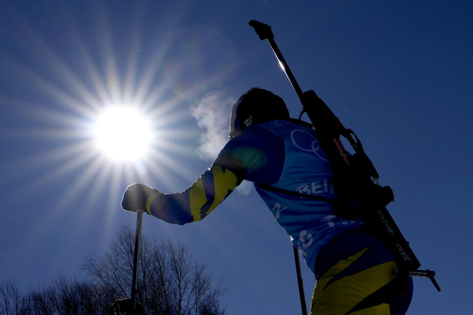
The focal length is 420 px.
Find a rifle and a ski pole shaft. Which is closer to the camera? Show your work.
Rifle: at (351, 171), depth ≈ 116.1 cm
Ski pole shaft: at (136, 256), depth ≈ 149.5 cm
Comparison: 116.1 < 149.5
Answer: rifle
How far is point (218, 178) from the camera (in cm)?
119.6
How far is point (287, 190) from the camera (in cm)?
116.5
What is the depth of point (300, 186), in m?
1.148
